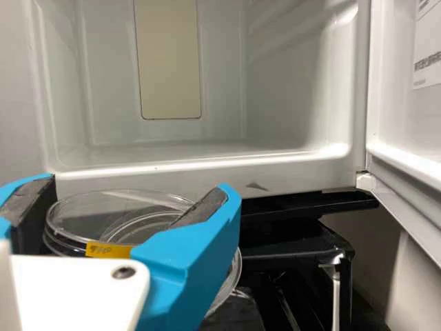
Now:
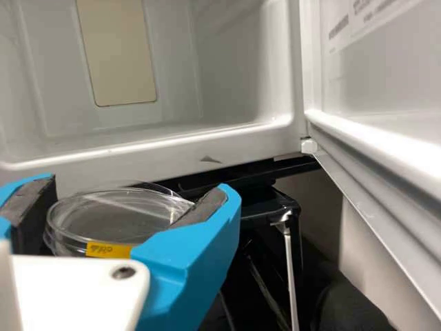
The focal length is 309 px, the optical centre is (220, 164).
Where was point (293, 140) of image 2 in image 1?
[347, 173]
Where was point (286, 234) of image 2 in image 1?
[335, 279]
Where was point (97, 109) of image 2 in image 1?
[142, 121]
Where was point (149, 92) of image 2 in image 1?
[194, 108]
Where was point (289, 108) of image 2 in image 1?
[346, 138]
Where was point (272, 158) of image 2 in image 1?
[321, 191]
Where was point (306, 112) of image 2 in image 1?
[368, 144]
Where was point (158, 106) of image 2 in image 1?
[201, 124]
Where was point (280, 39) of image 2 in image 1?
[342, 65]
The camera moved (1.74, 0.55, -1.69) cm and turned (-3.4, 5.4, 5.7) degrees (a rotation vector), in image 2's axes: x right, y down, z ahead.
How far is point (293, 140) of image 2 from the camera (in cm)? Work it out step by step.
Match in image 1: (347, 173)
Lens distortion: small
Without the rotation = (347, 173) rotated by (3.4, -5.4, -5.7) degrees = (314, 144)
Disparity in x = 314 - 293 = 21 px
Pixels from centre = 314 - 220 = 94 px
Depth = (focal length * move right - pixels from centre * move ahead) / disparity = (309 * 1.74 - 94 * (-1.69)) / 21 = (537.66 - (-158.86)) / 21 = 696.52 / 21 = 33.2 cm
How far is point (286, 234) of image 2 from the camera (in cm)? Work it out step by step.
Match in image 1: (335, 279)
Lens distortion: small
Without the rotation = (335, 279) rotated by (3.4, -5.4, -5.7) degrees = (310, 245)
Disparity in x = 310 - 286 = 24 px
Pixels from centre = 310 - 220 = 90 px
Depth = (focal length * move right - pixels from centre * move ahead) / disparity = (309 * 1.74 - 90 * (-1.69)) / 24 = (537.66 - (-152.1)) / 24 = 689.76 / 24 = 28.7 cm
